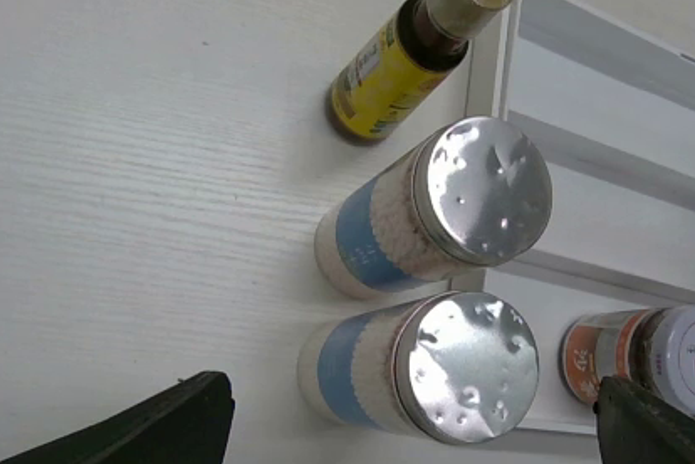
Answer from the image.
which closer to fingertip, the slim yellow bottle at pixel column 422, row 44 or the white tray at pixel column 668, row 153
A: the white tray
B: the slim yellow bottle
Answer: B
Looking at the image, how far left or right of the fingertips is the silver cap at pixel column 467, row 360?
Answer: 1.7 cm to the right
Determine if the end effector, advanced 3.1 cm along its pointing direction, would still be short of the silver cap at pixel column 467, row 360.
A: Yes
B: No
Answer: A
